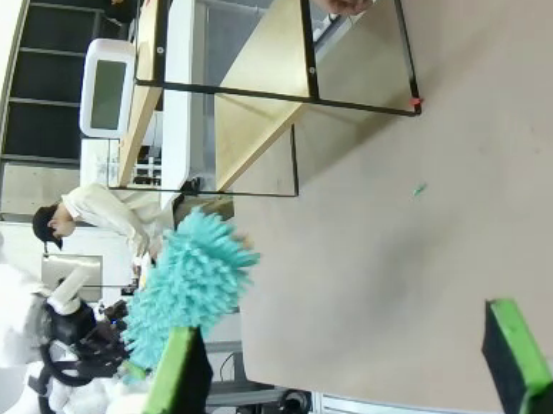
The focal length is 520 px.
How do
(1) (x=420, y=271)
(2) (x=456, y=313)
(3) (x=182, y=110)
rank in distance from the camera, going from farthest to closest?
1. (3) (x=182, y=110)
2. (1) (x=420, y=271)
3. (2) (x=456, y=313)

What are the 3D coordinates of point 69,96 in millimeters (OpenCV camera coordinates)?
(-2738, -1392, 6234)

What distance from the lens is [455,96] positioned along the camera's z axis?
0.57m

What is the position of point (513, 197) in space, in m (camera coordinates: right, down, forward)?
(0.243, -0.007, 0.487)

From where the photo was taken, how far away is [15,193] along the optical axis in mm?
5881

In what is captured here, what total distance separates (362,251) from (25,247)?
19.740 ft

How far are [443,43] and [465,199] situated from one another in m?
0.20

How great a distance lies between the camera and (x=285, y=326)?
1.03 metres

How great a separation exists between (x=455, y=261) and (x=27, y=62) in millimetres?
6761

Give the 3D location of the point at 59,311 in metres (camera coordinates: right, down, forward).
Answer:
(-0.334, 0.164, 0.729)

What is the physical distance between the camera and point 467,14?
546 millimetres

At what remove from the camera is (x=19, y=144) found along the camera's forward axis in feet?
19.55

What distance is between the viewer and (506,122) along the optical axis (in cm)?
49.4

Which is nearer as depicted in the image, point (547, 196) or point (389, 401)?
point (547, 196)

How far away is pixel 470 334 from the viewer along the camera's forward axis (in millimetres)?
539

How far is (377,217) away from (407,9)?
0.991 ft

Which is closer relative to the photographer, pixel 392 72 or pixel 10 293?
pixel 392 72

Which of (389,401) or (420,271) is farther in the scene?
(389,401)

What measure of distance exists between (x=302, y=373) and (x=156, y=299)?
1.473 feet

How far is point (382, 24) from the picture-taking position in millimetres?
717

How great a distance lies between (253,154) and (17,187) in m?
6.09

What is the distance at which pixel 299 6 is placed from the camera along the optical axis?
0.61 meters

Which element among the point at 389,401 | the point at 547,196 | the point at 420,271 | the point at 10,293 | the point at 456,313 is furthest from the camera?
the point at 10,293
